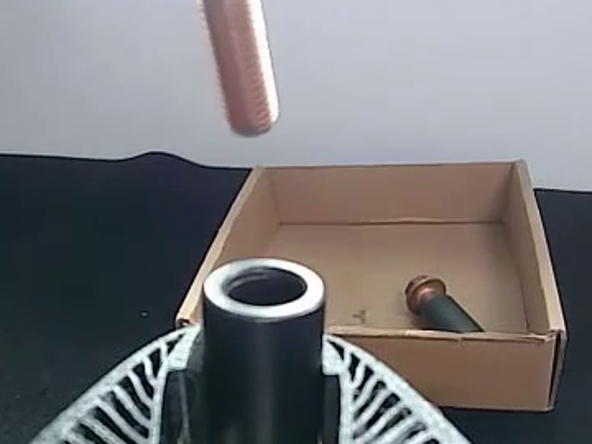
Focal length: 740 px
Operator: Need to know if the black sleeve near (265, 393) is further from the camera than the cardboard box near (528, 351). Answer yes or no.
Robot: No
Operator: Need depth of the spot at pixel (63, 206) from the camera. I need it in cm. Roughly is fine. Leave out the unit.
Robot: 52
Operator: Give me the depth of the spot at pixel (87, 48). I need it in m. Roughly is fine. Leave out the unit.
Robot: 0.52
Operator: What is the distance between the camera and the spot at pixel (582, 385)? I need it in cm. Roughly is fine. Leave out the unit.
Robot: 33
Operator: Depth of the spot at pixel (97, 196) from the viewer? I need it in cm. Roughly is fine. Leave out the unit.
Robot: 53
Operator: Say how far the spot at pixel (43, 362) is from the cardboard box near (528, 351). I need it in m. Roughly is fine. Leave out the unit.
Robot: 0.24
